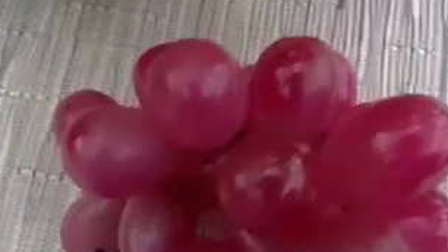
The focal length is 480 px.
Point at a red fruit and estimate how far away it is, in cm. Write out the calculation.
Pixel: (391, 148)
Opposite edges: (375, 103), (399, 201)
Apparent span = sqrt((399 - 375)^2 + (201 - 103)^2) = 101 px
True span ≈ 1.8 cm
Distance from the camera = focal length * true span / apparent span = 480 * 1.8 / 101 = 8.6 cm
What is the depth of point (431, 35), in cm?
14.1
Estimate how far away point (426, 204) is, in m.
0.084
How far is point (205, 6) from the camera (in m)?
0.146
